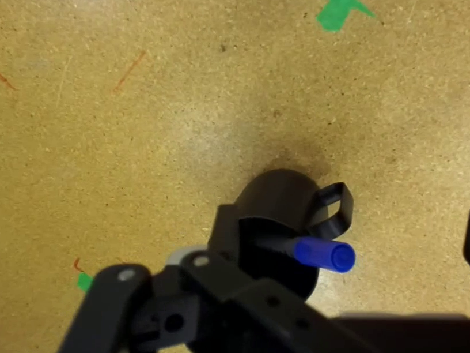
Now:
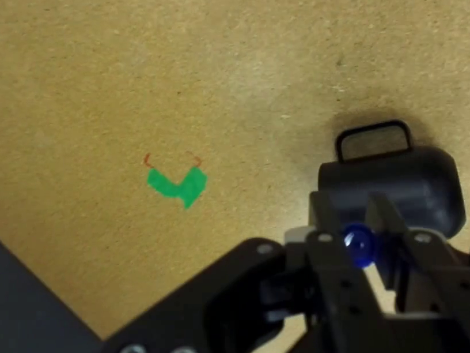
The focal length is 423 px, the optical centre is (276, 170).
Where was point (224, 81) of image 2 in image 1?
[148, 196]
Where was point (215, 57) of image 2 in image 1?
[139, 176]
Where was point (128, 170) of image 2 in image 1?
[58, 273]
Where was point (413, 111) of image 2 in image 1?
hidden
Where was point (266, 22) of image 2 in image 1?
[184, 148]
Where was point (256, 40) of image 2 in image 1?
[176, 163]
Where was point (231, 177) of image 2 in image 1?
hidden
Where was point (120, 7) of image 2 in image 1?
[51, 129]
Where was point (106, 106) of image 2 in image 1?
[38, 214]
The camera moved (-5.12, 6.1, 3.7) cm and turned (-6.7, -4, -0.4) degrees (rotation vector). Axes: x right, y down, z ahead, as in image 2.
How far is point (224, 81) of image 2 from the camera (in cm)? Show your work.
In image 1: (148, 196)
Lens distortion: small
With the camera's turn undone = (148, 196) rotated by (6.7, 4, 0.4) degrees = (180, 146)
Parallax in y = 146 - 81 = 65 px
Pixels from centre = 146 - 170 = -24 px
Depth = (focal length · move down - pixels from centre · move ahead) / parallax = (423 · 6.1 - (-24) · 3.7) / 65 = (2580.3 - (-88.8)) / 65 = 2669.1 / 65 = 41.1 cm
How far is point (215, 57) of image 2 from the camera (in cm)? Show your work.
In image 1: (139, 176)
Lens distortion: small
With the camera's turn undone = (139, 176) rotated by (6.7, 4, 0.4) degrees = (170, 126)
Parallax in y = 126 - 57 = 69 px
Pixels from centre = 126 - 170 = -44 px
Depth = (focal length · move down - pixels from centre · move ahead) / parallax = (423 · 6.1 - (-44) · 3.7) / 69 = (2580.3 - (-162.8)) / 69 = 2743.1 / 69 = 39.8 cm
